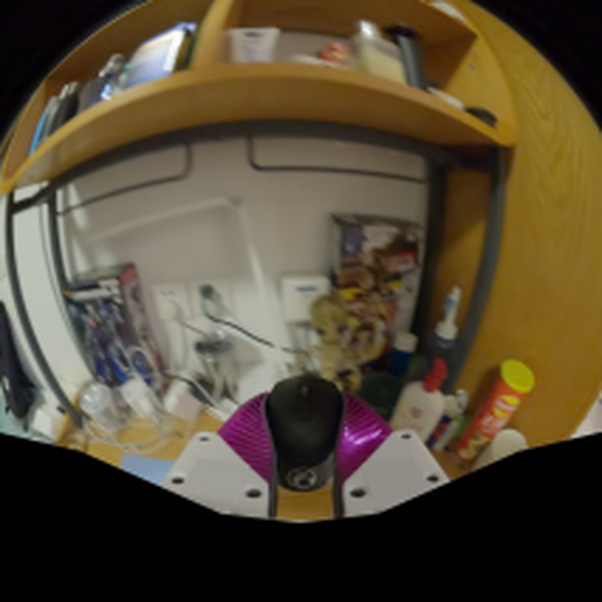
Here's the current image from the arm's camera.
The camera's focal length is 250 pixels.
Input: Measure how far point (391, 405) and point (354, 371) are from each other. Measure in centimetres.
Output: Just about 11 centimetres.
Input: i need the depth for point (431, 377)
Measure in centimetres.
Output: 32 centimetres.
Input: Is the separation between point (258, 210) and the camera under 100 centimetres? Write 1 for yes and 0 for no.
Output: 1
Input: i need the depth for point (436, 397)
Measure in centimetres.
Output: 32 centimetres or so.
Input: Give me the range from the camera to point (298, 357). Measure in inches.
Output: About 20 inches.
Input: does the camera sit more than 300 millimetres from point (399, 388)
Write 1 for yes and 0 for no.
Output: 1
